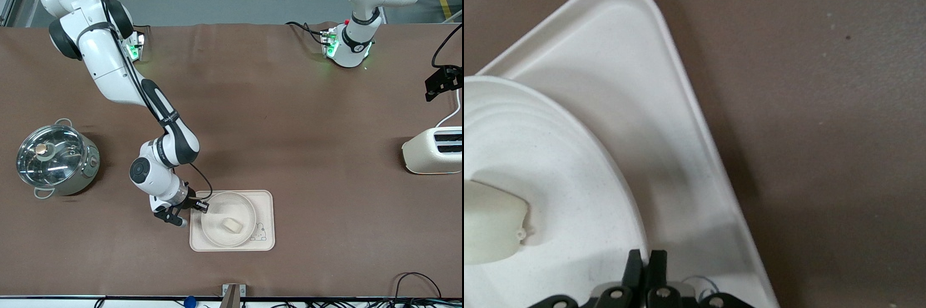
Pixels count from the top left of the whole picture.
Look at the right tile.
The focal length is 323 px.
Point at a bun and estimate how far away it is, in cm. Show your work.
Location: (472, 220)
Opposite edges: (464, 265), (475, 181)
Size in pixels = sqrt((475 - 464)^2 + (265 - 181)^2) = 85 px
Physical size ≈ 4.7 cm
Depth = focal length * physical size / size in pixels = 323 * 4.7 / 85 = 17.9 cm
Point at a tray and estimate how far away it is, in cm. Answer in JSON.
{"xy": [675, 150], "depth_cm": 16.9}
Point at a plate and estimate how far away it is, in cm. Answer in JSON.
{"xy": [543, 158], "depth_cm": 18.4}
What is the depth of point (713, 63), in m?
0.158
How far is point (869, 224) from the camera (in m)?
0.136
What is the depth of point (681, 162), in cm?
16.8
